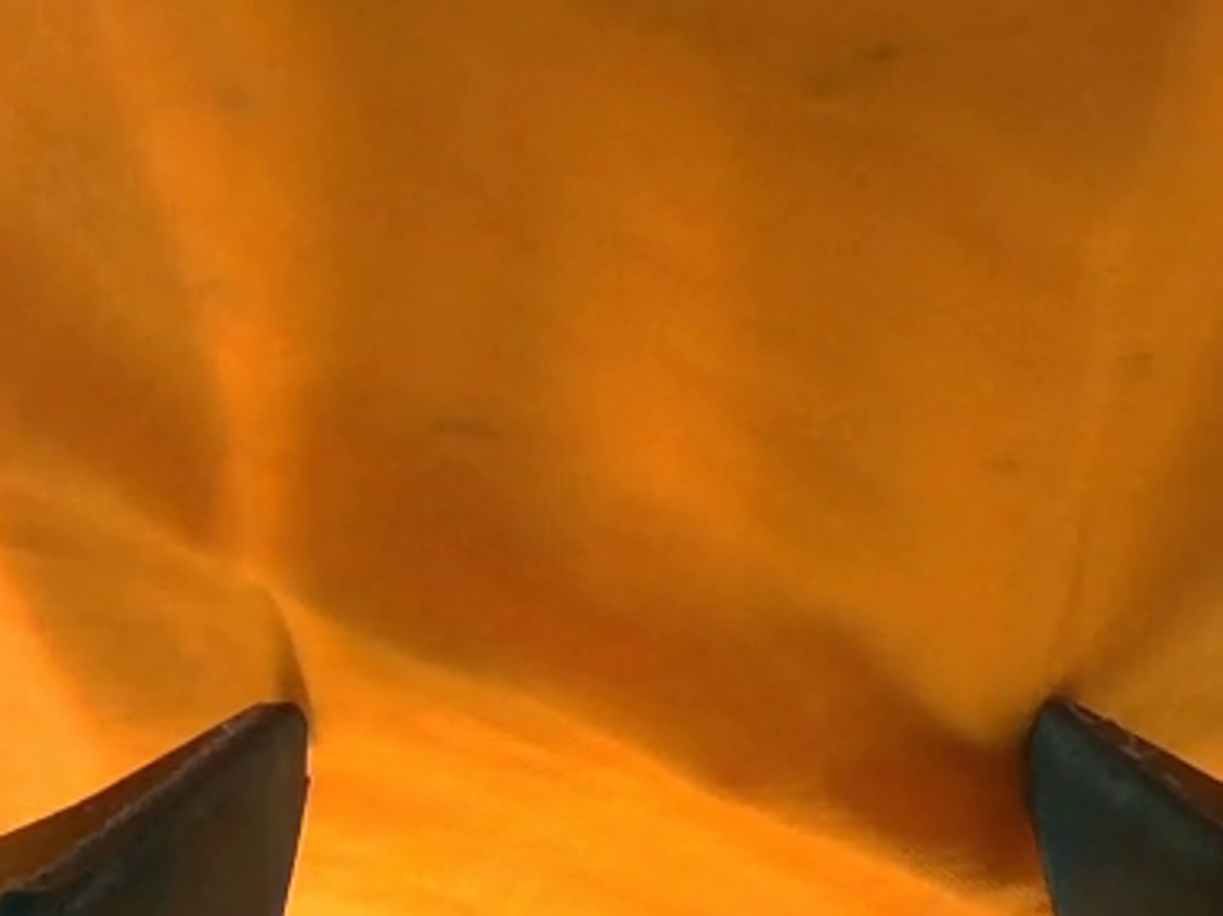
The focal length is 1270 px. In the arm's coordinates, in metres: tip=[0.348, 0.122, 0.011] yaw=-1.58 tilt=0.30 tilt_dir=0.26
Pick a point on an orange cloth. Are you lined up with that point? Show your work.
Orange cloth: at (664, 270)
Spot straight below the gripper: (661, 738)
Offset right in the image ~ 0.001 m
Offset up in the image ~ 0.058 m
Image right, in the arm's axes = (cos(yaw), sin(yaw)) = (cos(-1.58), sin(-1.58)) = (-0.009, -1.000)
Image up, in the arm's axes = (-sin(yaw), cos(yaw)) = (1.000, -0.009)
Move = offset right * image right + offset up * image up = 0.001 * (-0.009, -1.000) + 0.058 * (1.000, -0.009) = (0.058, -0.002) m
New position = tip + move = (0.348, 0.122) + (0.058, -0.002) = (0.406, 0.120) m
Length of the move = sqrt(0.058**2 + (-0.002)**2) = 0.058 m
Lined up (within 0.02 m)? 0.058 >= 0.02, so no
